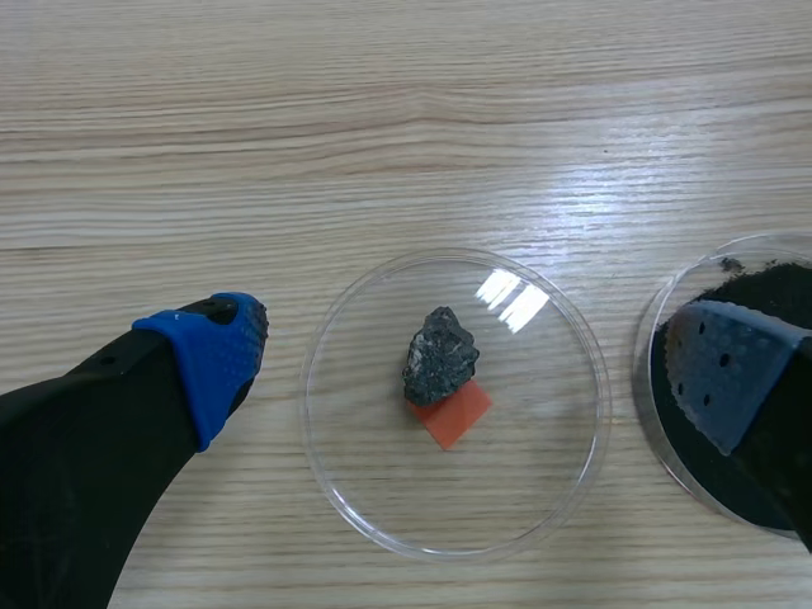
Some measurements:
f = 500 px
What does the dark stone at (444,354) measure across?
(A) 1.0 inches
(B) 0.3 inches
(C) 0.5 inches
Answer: (A) 1.0 inches
